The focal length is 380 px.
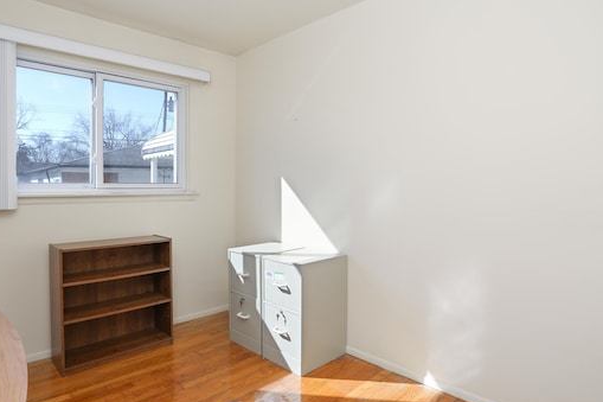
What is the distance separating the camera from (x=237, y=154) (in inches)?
153

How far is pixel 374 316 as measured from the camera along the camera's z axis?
273 cm

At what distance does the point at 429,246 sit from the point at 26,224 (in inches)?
109

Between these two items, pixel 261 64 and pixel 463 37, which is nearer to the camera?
pixel 463 37

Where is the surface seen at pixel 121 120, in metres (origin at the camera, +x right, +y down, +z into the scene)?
(-1.53, -0.69, 3.20)

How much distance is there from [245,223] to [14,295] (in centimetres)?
191

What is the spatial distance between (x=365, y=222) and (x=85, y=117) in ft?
7.69

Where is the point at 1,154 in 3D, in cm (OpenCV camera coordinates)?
(-200, -31, 250)

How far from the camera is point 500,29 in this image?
2.09 m

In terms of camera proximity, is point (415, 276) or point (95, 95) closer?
point (415, 276)

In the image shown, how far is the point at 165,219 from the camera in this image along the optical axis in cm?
339

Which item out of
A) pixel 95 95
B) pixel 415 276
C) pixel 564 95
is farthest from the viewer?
pixel 95 95

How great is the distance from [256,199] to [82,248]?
5.12 ft

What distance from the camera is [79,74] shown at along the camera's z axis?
2.93 metres

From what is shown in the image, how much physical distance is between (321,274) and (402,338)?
26.5 inches

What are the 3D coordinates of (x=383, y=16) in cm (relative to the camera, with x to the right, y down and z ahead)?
(56, -127, 261)

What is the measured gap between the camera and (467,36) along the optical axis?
222cm

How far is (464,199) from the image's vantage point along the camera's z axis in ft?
7.43

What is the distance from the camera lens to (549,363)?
6.52 feet

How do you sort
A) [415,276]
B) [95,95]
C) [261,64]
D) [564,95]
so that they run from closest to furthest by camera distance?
[564,95], [415,276], [95,95], [261,64]

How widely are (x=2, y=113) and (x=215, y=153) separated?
1697 millimetres

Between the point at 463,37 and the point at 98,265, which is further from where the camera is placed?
the point at 98,265

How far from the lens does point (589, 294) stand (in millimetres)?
1867
